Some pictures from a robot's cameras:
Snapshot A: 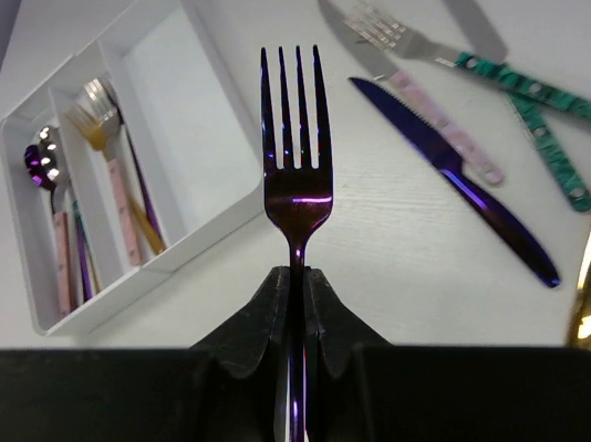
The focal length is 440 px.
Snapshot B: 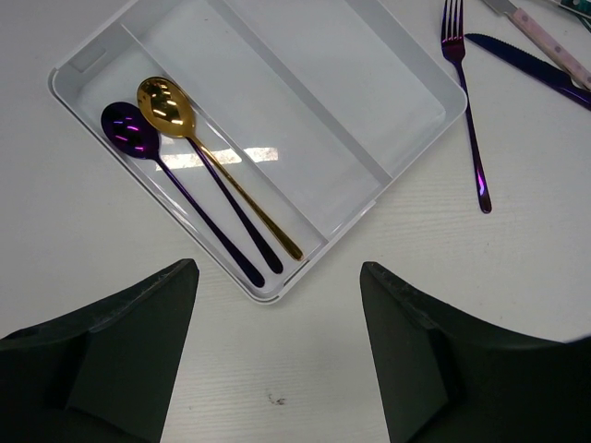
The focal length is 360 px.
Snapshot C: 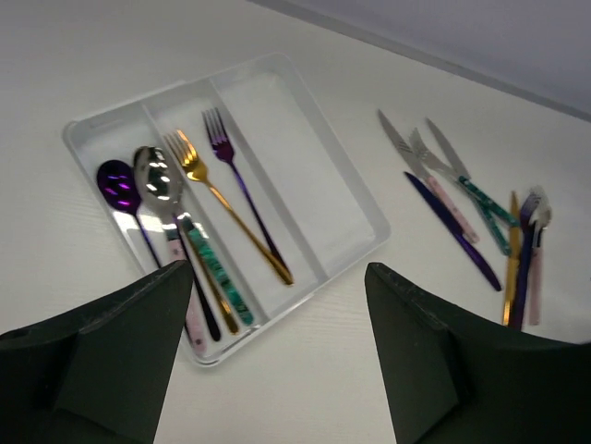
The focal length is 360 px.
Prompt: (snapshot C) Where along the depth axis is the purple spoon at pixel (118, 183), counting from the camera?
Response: The purple spoon at pixel (118, 183) appears at a camera distance of 35.3 cm.

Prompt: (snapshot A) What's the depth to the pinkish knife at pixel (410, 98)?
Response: The depth of the pinkish knife at pixel (410, 98) is 32.4 cm.

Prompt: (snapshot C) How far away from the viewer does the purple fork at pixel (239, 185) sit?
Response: Relative to the camera, the purple fork at pixel (239, 185) sits at a depth of 41.6 cm.

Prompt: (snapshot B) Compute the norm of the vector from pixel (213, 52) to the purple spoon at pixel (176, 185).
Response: Between pixel (213, 52) and the purple spoon at pixel (176, 185), the distance is 13.1 cm.

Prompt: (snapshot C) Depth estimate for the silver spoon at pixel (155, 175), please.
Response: The z-distance from the camera to the silver spoon at pixel (155, 175) is 35.9 cm.

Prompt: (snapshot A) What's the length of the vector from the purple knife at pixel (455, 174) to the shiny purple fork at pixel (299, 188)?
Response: distance from the purple knife at pixel (455, 174) to the shiny purple fork at pixel (299, 188) is roughly 19.3 cm

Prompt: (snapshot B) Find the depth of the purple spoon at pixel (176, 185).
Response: Measured from the camera, the purple spoon at pixel (176, 185) is 33.3 cm away.

